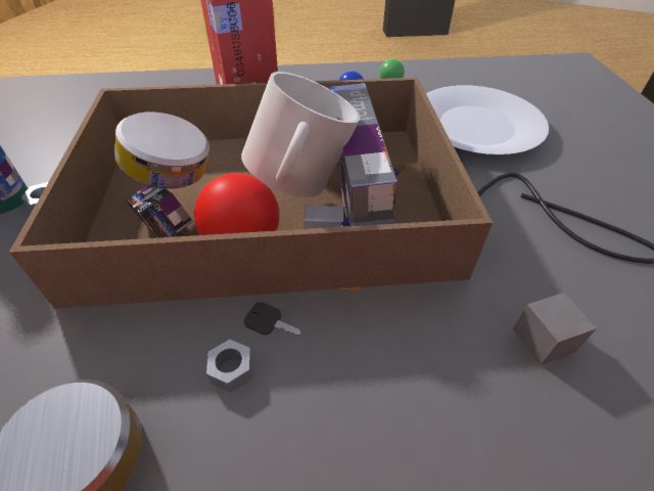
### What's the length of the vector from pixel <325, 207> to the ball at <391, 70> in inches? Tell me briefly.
Straight-line distance, pixel <325, 207> to the ball at <391, 70>: 12.4 inches.

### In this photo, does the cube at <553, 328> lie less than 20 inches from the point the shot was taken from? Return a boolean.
true

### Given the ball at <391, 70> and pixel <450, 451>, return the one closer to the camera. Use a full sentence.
Of the ball at <391, 70> and pixel <450, 451>, the lower depth value goes to pixel <450, 451>.

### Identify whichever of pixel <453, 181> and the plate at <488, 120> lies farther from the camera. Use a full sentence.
Given pixel <453, 181> and the plate at <488, 120>, the farther one from the lens is the plate at <488, 120>.

